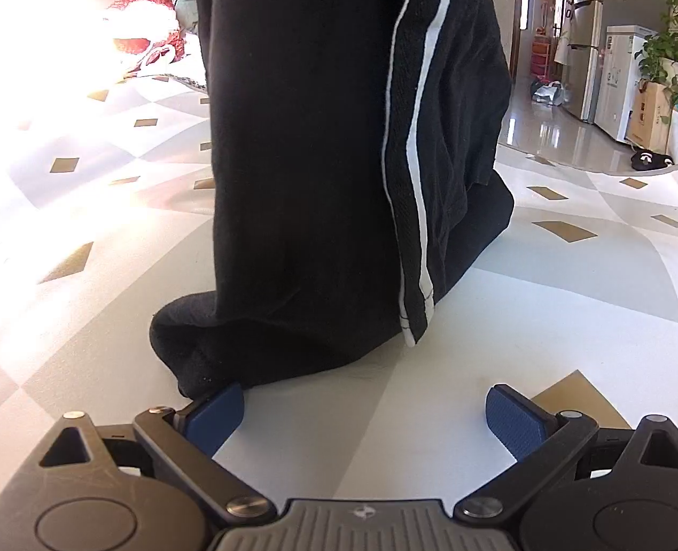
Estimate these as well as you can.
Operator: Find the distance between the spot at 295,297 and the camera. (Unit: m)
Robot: 0.134 meters
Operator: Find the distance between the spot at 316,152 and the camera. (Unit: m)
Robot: 0.109 meters
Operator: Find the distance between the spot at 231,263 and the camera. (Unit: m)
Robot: 0.121 meters
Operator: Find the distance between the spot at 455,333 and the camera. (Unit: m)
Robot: 0.190 meters
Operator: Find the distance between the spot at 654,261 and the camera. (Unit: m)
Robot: 0.242 meters
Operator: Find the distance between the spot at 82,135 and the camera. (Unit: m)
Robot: 0.578 meters
